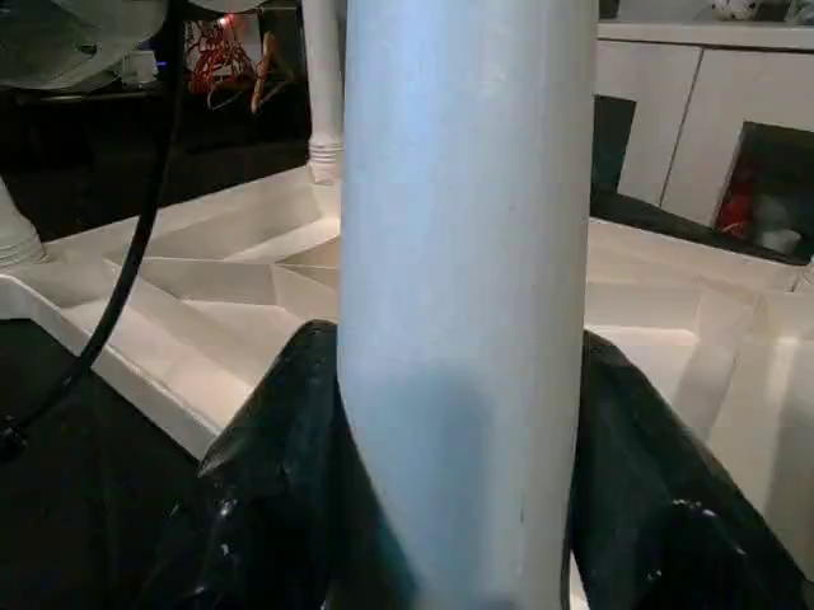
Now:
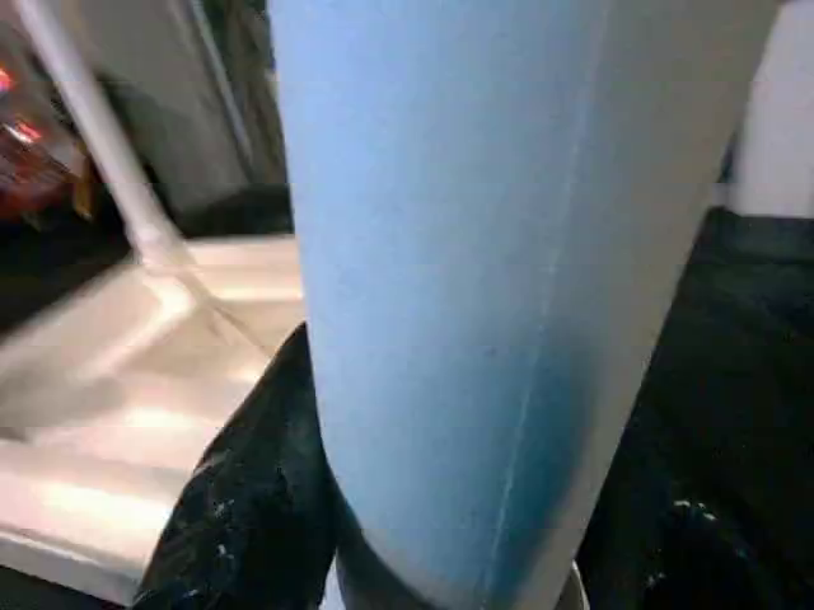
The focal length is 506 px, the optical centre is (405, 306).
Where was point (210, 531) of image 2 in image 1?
on the gripper
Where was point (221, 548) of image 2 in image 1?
on the gripper
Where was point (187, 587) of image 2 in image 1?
on the gripper
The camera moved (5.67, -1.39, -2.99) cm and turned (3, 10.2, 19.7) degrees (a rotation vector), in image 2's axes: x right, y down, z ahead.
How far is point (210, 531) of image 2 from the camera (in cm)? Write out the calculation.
Match in image 1: it moves with the camera, so can't triangulate
Depth by eye ≈ 5.4 cm
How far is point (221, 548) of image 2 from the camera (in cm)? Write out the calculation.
Match in image 1: it moves with the camera, so can't triangulate
Depth by eye ≈ 5.3 cm
